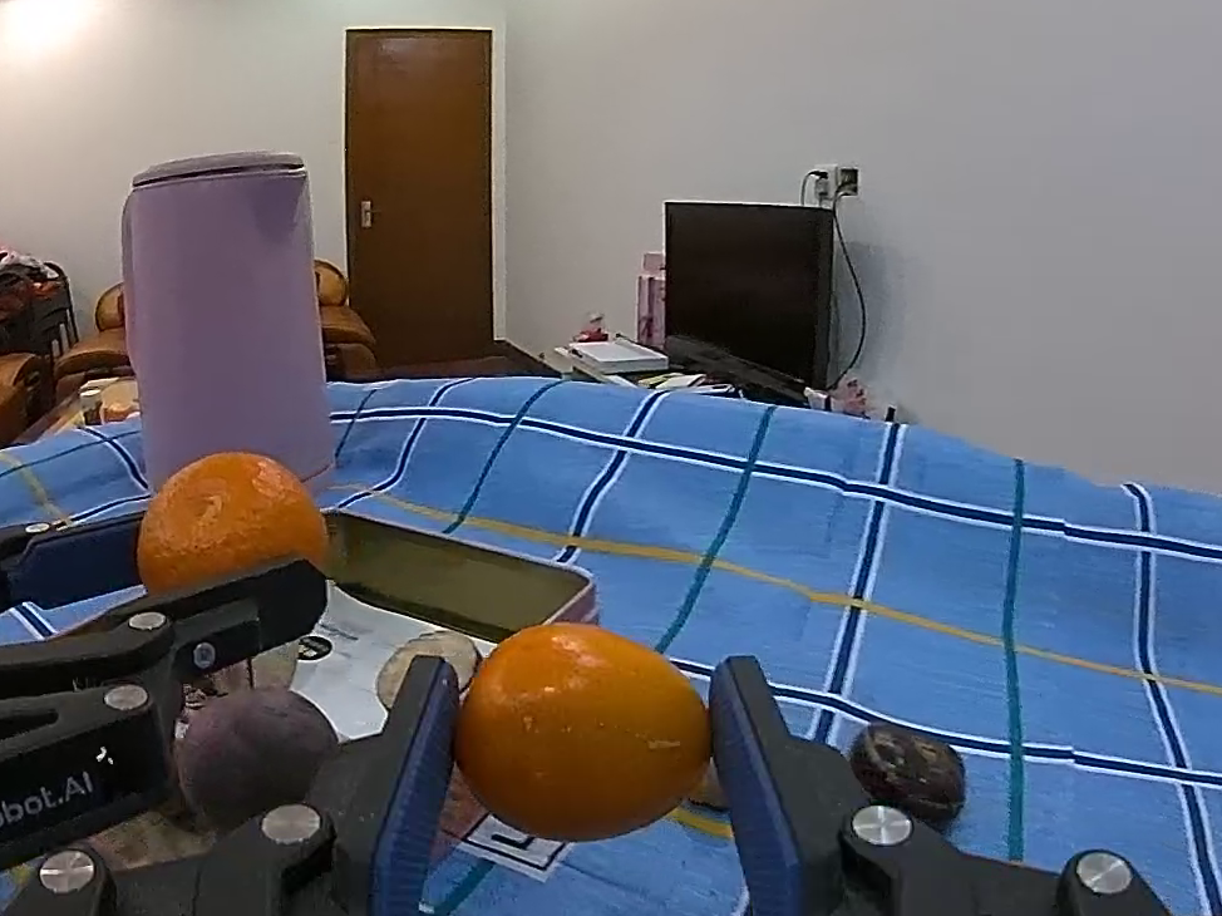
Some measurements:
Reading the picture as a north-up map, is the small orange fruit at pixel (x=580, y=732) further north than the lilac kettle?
no
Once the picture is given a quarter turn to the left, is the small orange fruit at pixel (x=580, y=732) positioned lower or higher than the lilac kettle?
higher
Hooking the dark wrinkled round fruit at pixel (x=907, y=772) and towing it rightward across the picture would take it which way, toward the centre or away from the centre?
away from the centre
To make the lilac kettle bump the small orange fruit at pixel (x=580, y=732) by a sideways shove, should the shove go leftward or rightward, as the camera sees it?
rightward
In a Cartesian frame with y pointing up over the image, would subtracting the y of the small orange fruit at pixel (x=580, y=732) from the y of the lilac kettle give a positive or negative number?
positive
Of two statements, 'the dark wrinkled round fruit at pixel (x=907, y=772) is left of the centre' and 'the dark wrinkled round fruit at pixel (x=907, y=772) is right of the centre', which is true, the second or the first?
the second
